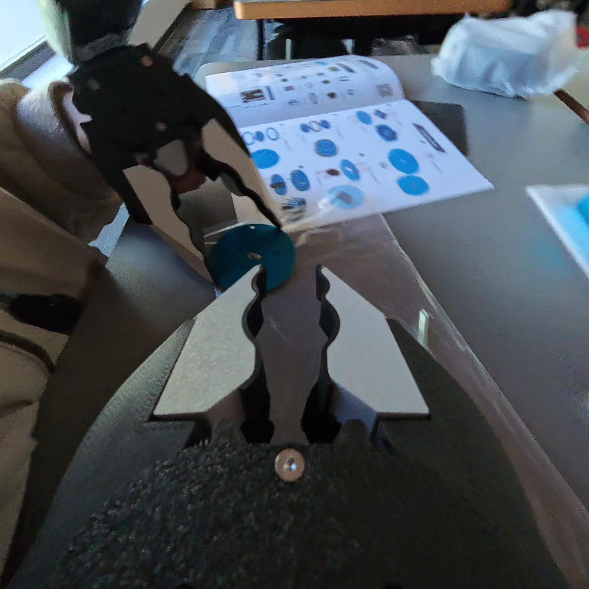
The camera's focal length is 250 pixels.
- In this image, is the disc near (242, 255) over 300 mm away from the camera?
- No.
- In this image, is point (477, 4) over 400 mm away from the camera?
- Yes.
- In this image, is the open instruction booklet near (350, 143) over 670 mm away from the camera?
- No.
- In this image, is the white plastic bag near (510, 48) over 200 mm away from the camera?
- Yes.
